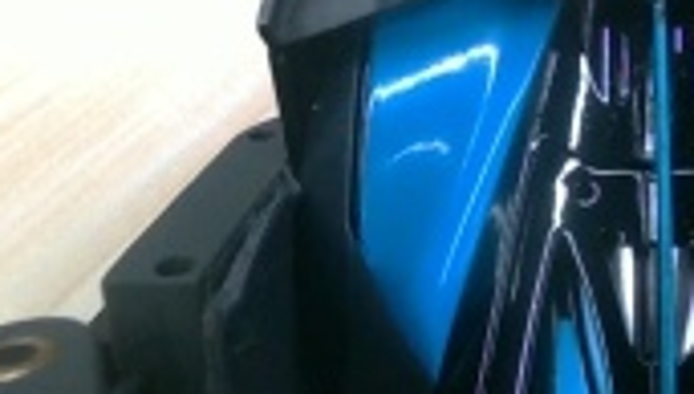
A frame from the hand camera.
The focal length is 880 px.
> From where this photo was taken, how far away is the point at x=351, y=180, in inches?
3.1in
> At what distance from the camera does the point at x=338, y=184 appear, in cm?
7.9cm
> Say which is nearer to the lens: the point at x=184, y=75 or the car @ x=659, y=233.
the car @ x=659, y=233
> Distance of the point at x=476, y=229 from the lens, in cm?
7.6cm
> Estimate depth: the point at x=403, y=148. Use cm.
7.6cm
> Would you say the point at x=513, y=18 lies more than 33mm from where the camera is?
yes
